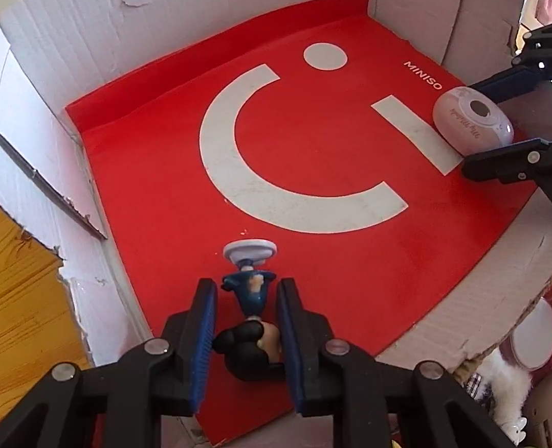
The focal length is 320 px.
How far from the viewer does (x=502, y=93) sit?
147 mm

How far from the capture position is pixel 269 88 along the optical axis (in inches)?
7.46

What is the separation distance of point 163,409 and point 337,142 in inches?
5.99

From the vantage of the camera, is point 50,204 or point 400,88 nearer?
point 50,204

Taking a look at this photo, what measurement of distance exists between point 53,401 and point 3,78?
0.420 ft

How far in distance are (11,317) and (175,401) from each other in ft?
0.489

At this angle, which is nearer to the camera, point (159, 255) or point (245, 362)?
point (245, 362)

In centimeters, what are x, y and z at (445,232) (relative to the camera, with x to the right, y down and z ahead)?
(8.5, 0.5, 14.1)

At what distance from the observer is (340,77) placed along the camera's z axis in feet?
0.637

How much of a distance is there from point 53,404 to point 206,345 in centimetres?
5.0

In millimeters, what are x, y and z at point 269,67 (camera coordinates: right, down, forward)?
(-3, -109, 199)

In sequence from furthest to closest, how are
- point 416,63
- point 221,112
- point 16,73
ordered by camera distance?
point 416,63 → point 221,112 → point 16,73

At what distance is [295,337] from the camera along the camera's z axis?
0.274 feet

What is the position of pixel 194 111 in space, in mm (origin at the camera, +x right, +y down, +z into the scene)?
(-50, -70, 181)

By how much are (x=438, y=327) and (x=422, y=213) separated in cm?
6.0

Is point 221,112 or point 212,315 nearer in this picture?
point 212,315

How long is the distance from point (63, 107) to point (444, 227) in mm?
227

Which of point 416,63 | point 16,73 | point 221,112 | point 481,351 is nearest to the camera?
point 481,351

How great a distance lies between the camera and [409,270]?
0.133 m

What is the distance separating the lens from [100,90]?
0.159 meters

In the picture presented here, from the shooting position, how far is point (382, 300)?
12.7 cm

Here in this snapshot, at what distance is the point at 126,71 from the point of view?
0.163m

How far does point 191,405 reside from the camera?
62 mm
